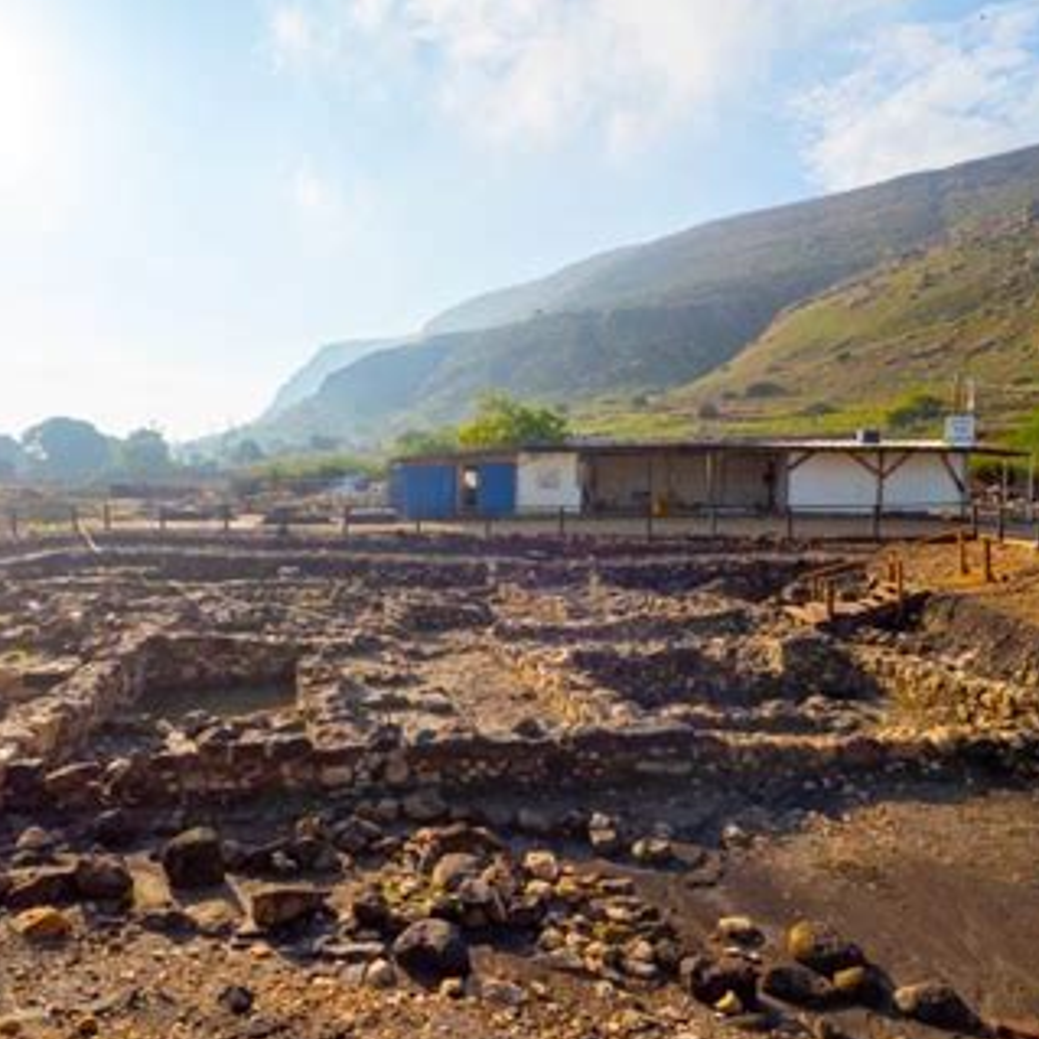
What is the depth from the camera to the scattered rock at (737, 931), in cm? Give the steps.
Edge pixels: (716, 927), (764, 935)
True size across the line of sight ≈ 38.3 cm
Apparent size = sqrt((764 - 716)^2 + (935 - 927)^2) = 49 px
Focal length ≈ 820 px
Distance from the camera = focal length * true size / apparent size = 820 * 38.3 / 49 = 640.9 cm
